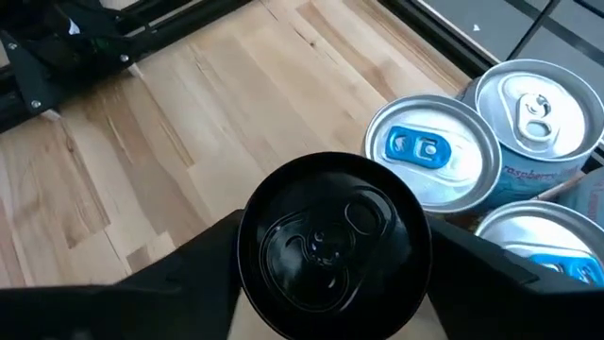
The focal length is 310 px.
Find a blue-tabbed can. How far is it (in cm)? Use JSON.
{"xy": [433, 162], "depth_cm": 11.7}
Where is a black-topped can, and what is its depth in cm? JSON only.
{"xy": [328, 240], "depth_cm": 8.8}
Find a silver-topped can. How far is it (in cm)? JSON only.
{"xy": [539, 104], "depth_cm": 13.6}
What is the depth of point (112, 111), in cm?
35.5
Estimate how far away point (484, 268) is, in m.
0.067
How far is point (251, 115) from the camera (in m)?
0.342
